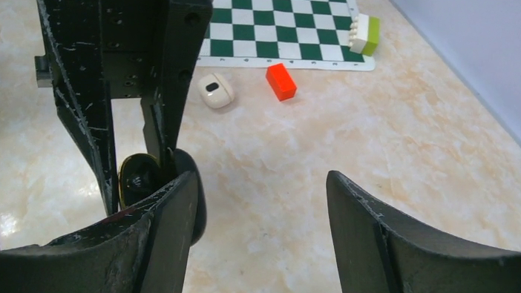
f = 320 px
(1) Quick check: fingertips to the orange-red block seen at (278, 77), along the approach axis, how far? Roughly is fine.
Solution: 29 cm
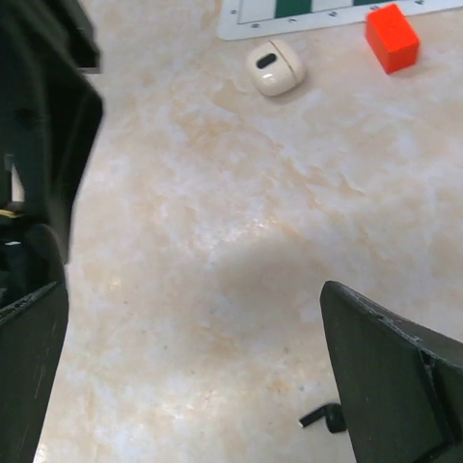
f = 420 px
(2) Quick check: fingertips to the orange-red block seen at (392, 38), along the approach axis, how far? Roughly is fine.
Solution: 26 cm
